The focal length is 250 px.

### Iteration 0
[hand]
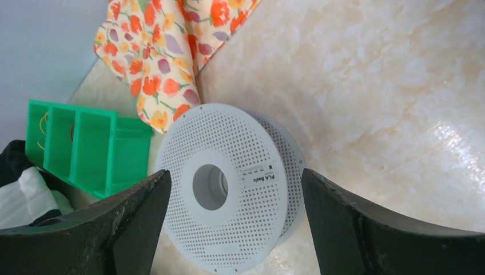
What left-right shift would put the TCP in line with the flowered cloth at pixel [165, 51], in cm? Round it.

It comes to 11cm to the left.


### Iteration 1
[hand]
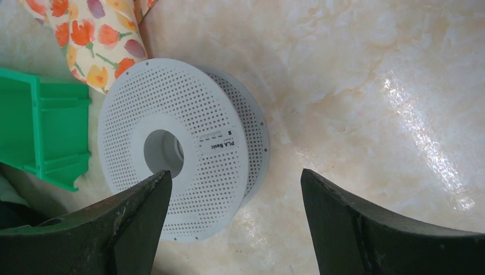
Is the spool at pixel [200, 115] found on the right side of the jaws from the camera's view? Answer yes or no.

no

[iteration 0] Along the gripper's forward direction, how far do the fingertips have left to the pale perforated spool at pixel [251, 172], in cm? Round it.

6cm in the pointing direction.

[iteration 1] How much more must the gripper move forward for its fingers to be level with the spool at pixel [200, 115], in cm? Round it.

Approx. 9cm.

